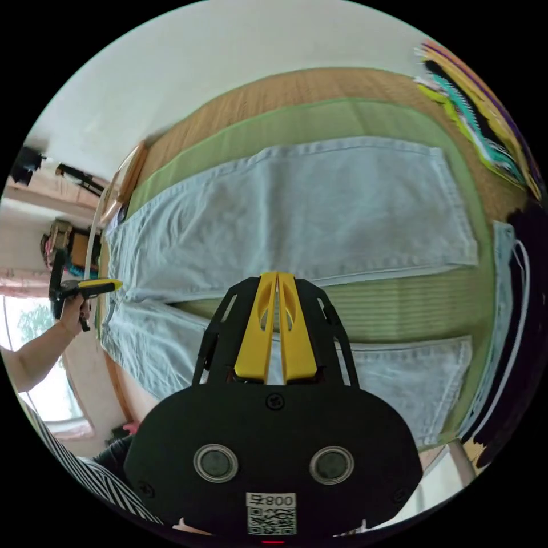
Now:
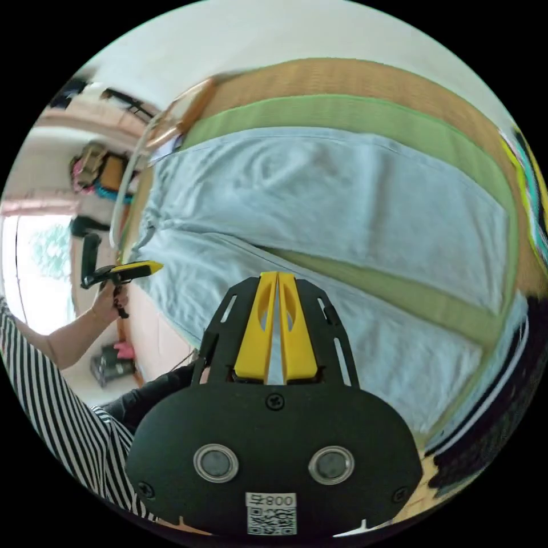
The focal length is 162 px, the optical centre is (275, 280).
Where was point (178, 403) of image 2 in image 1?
on the gripper
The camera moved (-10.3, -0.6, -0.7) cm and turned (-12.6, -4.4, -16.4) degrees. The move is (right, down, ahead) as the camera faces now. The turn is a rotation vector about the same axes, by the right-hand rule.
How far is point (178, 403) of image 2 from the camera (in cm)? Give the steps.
In image 1: it moves with the camera, so can't triangulate
Depth by eye ≈ 4.0 cm
